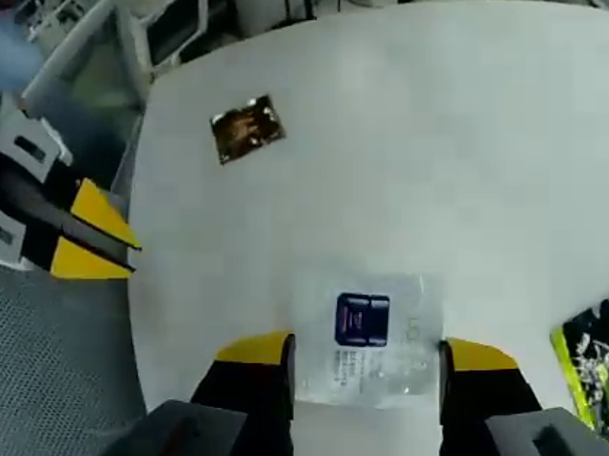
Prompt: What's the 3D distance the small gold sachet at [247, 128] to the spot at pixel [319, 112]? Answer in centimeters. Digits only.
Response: 6.6

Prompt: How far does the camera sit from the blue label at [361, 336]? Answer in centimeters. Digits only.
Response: 11.6

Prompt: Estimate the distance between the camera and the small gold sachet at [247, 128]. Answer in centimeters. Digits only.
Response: 26.5

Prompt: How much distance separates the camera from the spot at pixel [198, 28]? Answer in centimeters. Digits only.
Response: 98.6

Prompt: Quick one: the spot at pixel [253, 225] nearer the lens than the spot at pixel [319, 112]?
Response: yes

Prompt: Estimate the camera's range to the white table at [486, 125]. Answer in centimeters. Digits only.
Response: 21.7

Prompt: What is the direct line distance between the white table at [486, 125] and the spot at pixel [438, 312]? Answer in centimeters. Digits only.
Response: 18.9

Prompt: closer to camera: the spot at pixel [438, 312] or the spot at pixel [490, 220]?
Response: spot at pixel [438, 312]

